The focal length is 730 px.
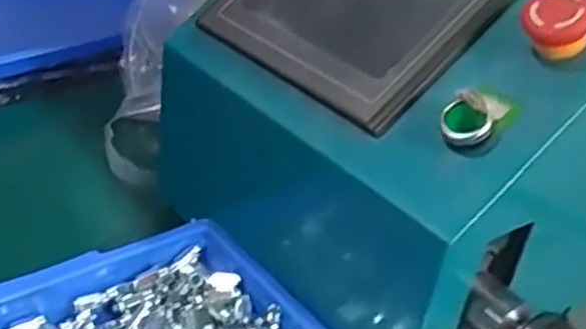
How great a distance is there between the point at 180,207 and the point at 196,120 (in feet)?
0.289

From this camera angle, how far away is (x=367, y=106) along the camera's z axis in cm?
46.6

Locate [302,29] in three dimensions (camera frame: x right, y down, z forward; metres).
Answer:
(0.006, -0.099, 0.533)

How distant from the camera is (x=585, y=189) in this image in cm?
58.8

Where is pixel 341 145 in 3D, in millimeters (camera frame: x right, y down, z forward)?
(29, -12, 472)

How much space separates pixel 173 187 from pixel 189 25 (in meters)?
0.165

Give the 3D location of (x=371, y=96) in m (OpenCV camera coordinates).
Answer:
(0.048, -0.043, 0.469)

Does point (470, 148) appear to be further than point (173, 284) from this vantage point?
No

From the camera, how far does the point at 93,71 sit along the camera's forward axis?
0.860 metres

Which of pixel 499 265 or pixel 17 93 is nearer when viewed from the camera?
pixel 499 265

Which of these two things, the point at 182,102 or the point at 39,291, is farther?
the point at 182,102

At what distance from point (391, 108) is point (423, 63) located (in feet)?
0.119

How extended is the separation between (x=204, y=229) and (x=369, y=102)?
0.188 meters

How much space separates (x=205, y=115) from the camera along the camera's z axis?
2.115 ft

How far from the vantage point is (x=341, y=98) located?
1.569 feet

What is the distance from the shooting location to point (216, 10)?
568mm

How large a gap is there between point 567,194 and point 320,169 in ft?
0.632

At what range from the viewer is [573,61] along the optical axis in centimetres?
44.5

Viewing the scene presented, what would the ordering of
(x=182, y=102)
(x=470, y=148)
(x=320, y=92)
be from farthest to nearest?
(x=182, y=102)
(x=320, y=92)
(x=470, y=148)

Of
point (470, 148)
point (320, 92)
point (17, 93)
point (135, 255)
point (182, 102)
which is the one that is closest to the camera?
point (470, 148)

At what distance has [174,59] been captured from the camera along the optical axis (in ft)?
2.002

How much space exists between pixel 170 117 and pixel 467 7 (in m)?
0.279

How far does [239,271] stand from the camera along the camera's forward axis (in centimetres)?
55.3
